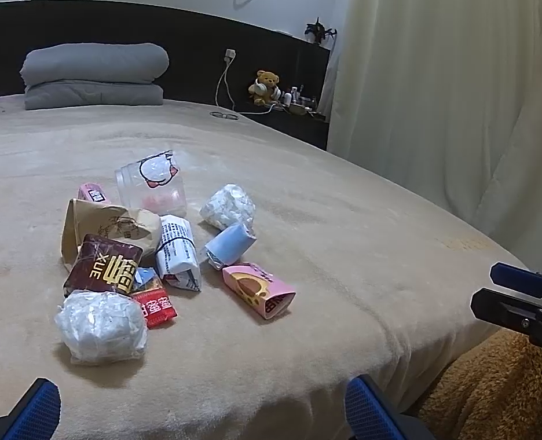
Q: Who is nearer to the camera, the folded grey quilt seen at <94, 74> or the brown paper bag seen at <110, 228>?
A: The brown paper bag is the nearer one.
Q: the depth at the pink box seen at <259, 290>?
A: I'd estimate 310 millimeters.
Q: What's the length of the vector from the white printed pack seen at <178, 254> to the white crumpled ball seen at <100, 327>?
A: Around 122 millimeters, point to point.
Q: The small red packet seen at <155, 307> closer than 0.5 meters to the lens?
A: yep
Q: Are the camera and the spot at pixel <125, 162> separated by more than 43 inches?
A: nope
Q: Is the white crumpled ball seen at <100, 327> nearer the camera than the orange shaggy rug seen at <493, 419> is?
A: yep
